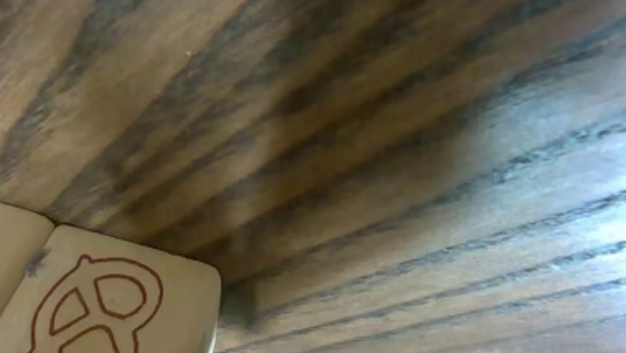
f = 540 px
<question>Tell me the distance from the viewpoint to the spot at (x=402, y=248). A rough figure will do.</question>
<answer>75 mm</answer>
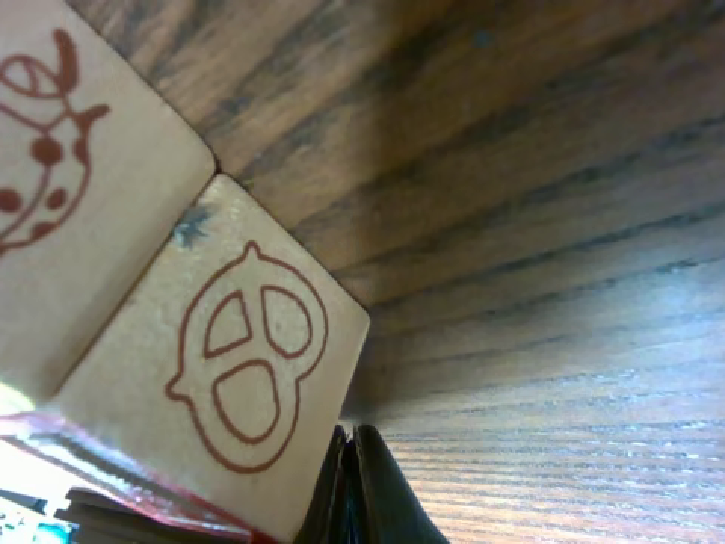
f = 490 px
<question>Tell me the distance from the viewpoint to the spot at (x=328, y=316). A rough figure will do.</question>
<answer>65 mm</answer>
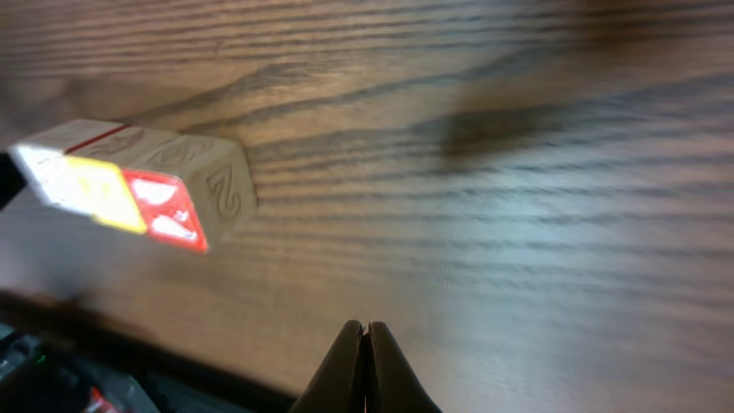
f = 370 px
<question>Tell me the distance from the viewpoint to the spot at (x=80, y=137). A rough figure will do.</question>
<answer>150 mm</answer>
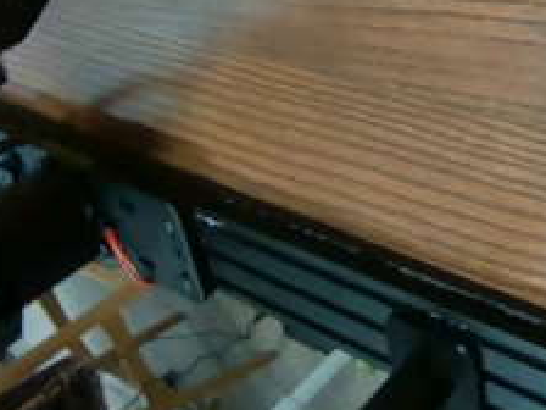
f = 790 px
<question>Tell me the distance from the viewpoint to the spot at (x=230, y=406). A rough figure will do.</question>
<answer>2487 mm</answer>
